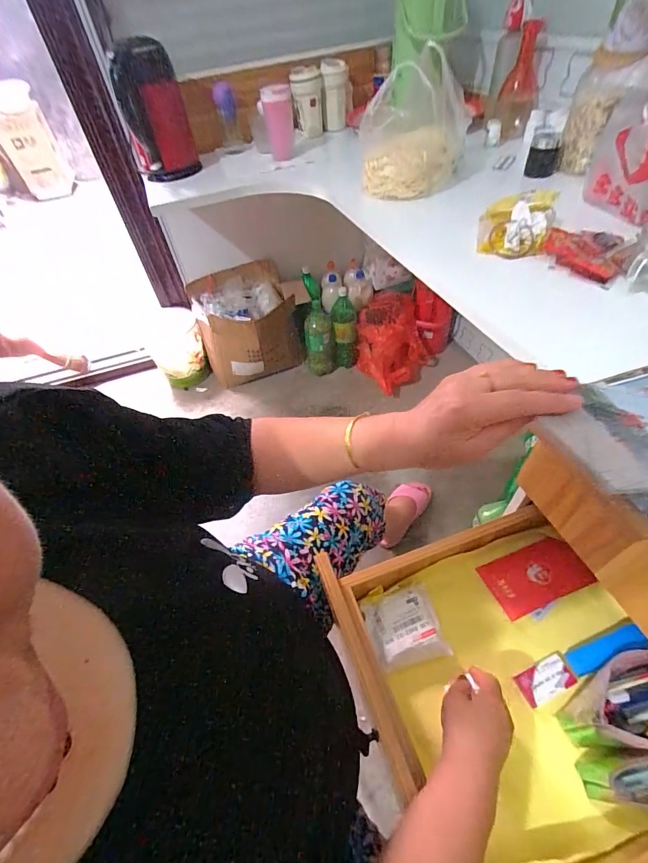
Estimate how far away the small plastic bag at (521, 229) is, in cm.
62.5
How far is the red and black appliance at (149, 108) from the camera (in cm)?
98.6
